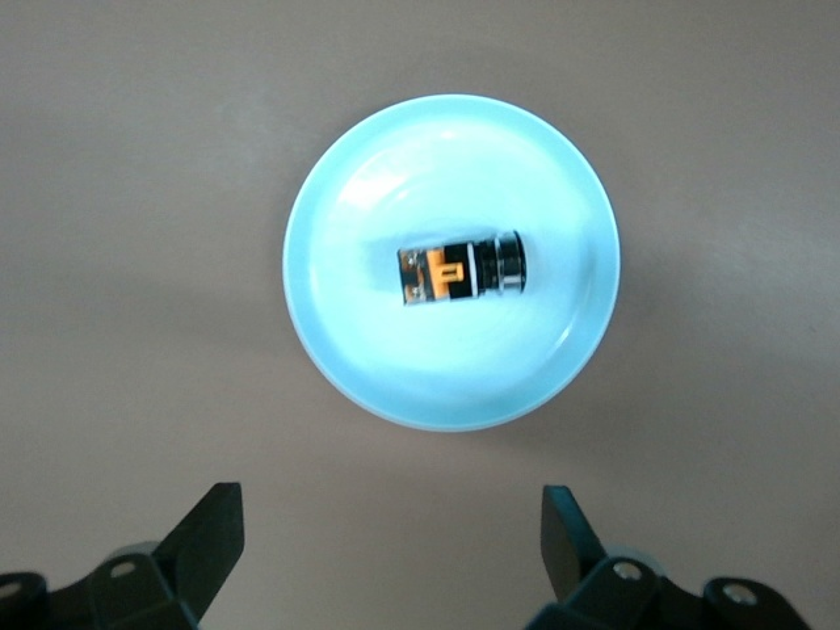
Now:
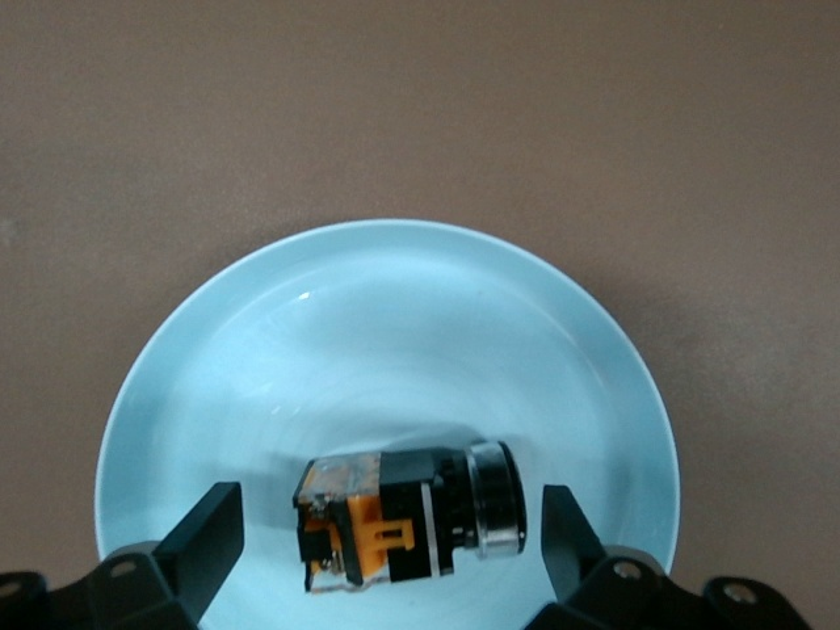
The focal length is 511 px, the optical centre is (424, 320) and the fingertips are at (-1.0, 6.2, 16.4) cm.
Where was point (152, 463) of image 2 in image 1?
[314, 242]
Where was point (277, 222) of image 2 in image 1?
[377, 100]
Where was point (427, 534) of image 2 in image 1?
[470, 272]
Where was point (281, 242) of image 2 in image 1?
[381, 112]
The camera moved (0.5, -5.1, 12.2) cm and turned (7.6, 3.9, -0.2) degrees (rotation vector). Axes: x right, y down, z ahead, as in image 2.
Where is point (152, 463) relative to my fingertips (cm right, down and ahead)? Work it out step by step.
Same point in image 1: (314, 242)
Lens distortion: small
Without the rotation = (314, 242) rotated by (-7.6, -3.9, 0.2) degrees = (279, 309)
Disparity in y = 309 - 463 = -154 px
Pixels from centre = 309 - 320 = -11 px
Depth = (focal length × move down - pixels from centre × move ahead) / disparity = (511 × (-5.1) - (-11) × 12.2) / (-154) = (-2606.1 - (-134.2)) / (-154) = -2471.9 / (-154) = 16.1 cm
Right of the camera = (x - centre x) × depth / focal length = (152 - 424) × 16.1 / 511 = -8.6 cm
Down from the camera = (y - centre y) × depth / focal length = (463 - 320) × 16.1 / 511 = 4.5 cm
Offset = (right, down, depth) - fingertips = (-8.6, 4.5, 16.1) - (-1.0, 6.2, 16.4) = (-7.6, -1.7, -0.3) cm
Is that point where the fingertips would close? no
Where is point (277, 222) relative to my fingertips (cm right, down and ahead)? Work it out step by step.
Same point in image 1: (377, 100)
Lens distortion: small
Without the rotation = (377, 100) rotated by (-7.6, -3.9, 0.2) degrees = (345, 175)
Disparity in x = 345 - 277 = 68 px
Pixels from centre = 345 - 424 = -79 px
Depth = (focal length × move right - pixels from centre × move ahead) / disparity = (511 × 0.5 - (-79) × 12.2) / 68 = (255.5 - (-963.8)) / 68 = 1219.3 / 68 = 17.9 cm
Right of the camera = (x - centre x) × depth / focal length = (277 - 424) × 17.9 / 511 = -5.1 cm
Down from the camera = (y - centre y) × depth / focal length = (222 - 320) × 17.9 / 511 = -3.4 cm
Offset = (right, down, depth) - fingertips = (-5.1, -3.4, 17.9) - (-1.0, 6.2, 16.4) = (-4.1, -9.6, 1.5) cm
Is that point where the fingertips would close? no
